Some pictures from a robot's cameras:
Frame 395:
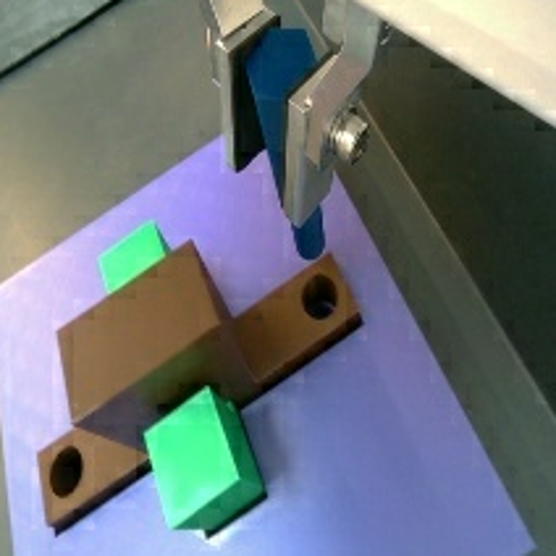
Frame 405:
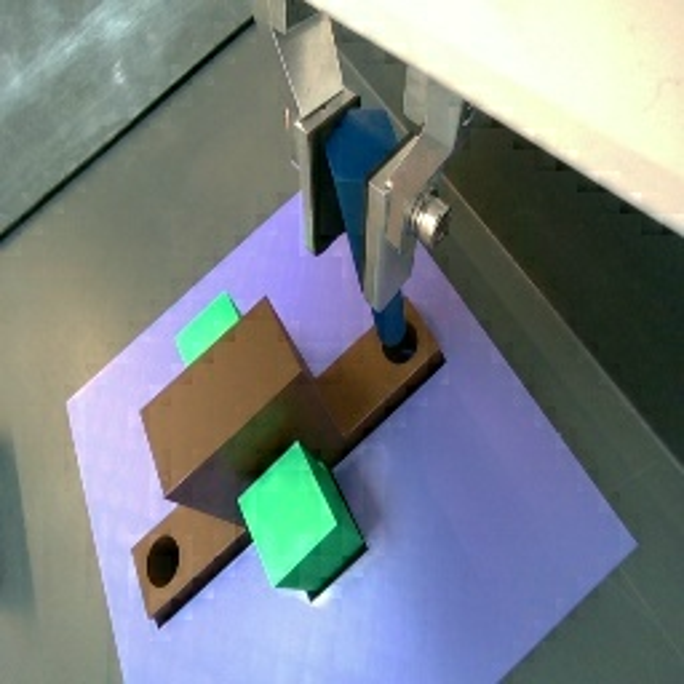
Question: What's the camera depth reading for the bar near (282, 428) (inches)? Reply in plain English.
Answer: The range from the camera to the bar near (282, 428) is 6.5 inches.

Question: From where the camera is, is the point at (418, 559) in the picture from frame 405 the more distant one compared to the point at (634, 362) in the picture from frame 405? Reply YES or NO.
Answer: NO

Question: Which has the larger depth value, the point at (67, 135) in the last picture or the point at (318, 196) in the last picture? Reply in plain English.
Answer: Of the point at (67, 135) in the last picture and the point at (318, 196) in the last picture, the more distant from the viewpoint is the point at (67, 135) in the last picture.

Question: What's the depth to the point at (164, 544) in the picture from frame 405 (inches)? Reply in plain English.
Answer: From the lens, the point at (164, 544) in the picture from frame 405 is about 8.6 inches away.

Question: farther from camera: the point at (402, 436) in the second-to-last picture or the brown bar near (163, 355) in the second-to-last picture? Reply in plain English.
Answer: Looking at the point at (402, 436) in the second-to-last picture and the brown bar near (163, 355) in the second-to-last picture, the one further back is the point at (402, 436) in the second-to-last picture.

